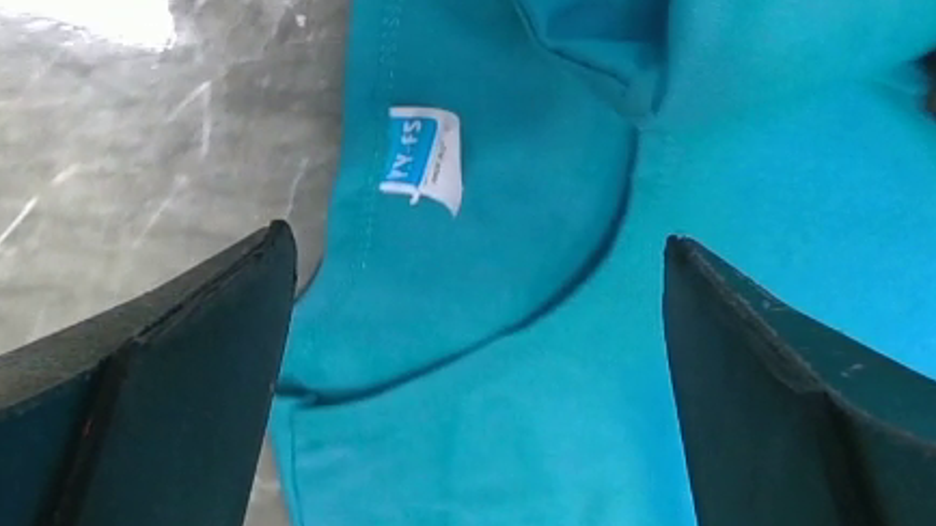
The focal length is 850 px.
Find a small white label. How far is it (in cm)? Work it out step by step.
Location: (423, 134)
Endpoints: (386, 154), (461, 163)
Size in pixels = sqrt((461 - 386)^2 + (163 - 154)^2) = 76 px
Real size ≈ 2.0 cm
Distance = focal length * real size / size in pixels = 850 * 2.0 / 76 = 22.4 cm
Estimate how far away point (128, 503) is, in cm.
8.7
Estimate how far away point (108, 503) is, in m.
0.083
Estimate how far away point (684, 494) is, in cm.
31.6
